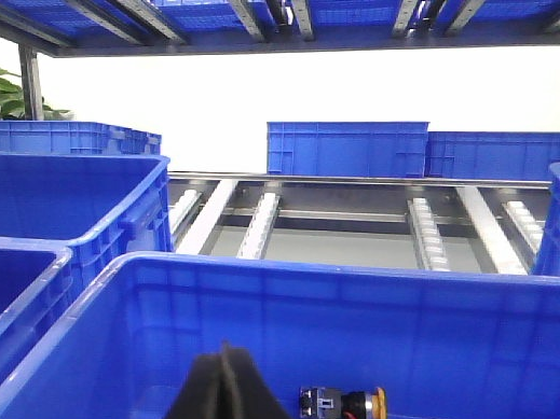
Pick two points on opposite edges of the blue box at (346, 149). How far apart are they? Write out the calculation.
Real size: about 36.7 cm
Endpoints: (268, 149), (424, 149)
Apparent size = 424 - 268 = 156 px
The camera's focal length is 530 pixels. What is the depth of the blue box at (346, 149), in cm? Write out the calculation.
Depth = focal length * real size / apparent size = 530 * 36.7 / 156 = 124.7 cm
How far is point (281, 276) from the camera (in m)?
0.468
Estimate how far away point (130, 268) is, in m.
0.494
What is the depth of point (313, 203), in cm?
104.5
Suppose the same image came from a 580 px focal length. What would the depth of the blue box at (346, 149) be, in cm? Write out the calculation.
Depth = focal length * real size / apparent size = 580 * 36.7 / 156 = 136.4 cm
